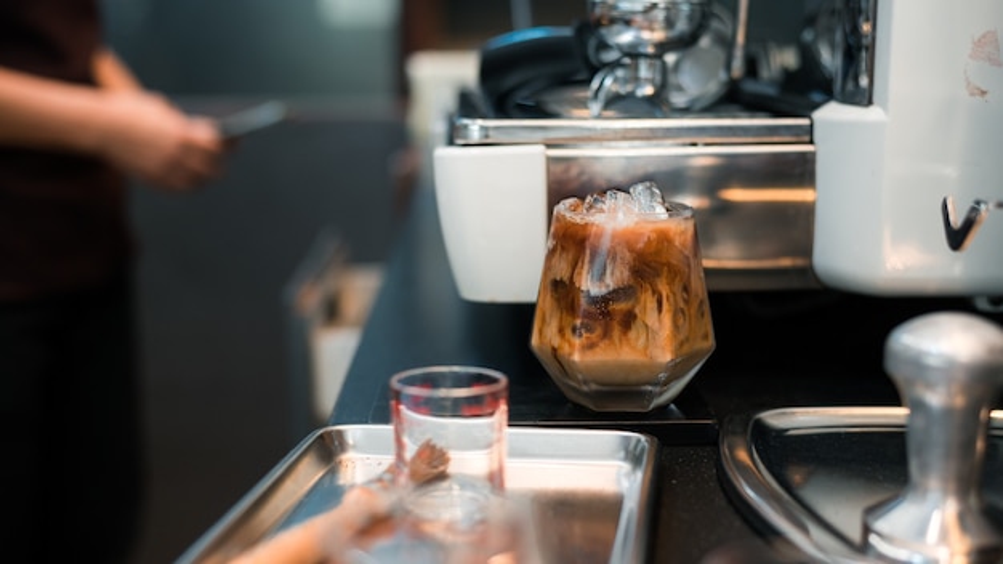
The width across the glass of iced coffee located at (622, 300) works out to 3.1 inches.
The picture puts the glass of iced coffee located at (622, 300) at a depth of 32.3 inches.
